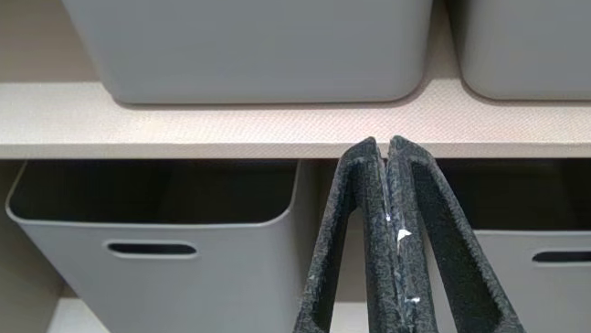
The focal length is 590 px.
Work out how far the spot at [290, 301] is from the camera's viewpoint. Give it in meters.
0.612 m.
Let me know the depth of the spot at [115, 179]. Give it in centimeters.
71.0 cm.
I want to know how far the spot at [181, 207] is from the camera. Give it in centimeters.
79.4 cm.
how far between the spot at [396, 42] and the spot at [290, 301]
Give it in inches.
13.0 in.
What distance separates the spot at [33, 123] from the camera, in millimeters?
446 mm.
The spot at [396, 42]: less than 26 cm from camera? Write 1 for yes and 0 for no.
0
